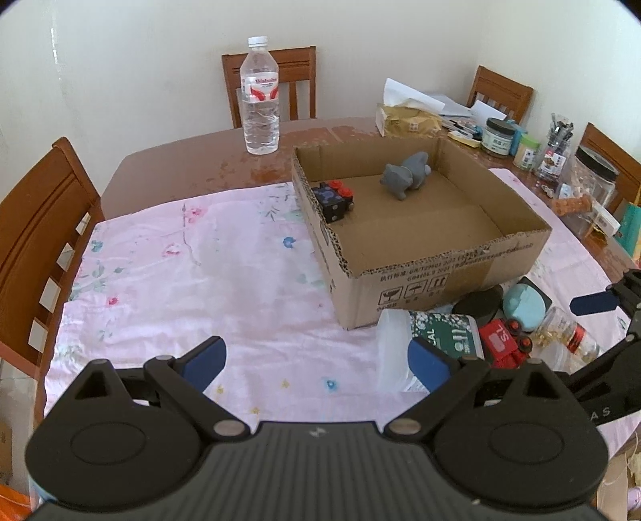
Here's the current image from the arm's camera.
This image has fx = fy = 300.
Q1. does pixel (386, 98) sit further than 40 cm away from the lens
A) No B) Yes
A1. B) Yes

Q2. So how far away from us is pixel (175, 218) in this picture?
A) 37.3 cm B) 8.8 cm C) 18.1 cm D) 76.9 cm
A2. A) 37.3 cm

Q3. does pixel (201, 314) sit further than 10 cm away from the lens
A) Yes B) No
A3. A) Yes

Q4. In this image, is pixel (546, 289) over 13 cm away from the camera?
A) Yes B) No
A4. A) Yes

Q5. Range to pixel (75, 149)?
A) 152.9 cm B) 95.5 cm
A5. B) 95.5 cm

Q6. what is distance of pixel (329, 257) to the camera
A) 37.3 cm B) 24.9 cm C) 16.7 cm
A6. B) 24.9 cm

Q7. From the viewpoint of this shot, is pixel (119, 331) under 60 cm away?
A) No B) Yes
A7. B) Yes

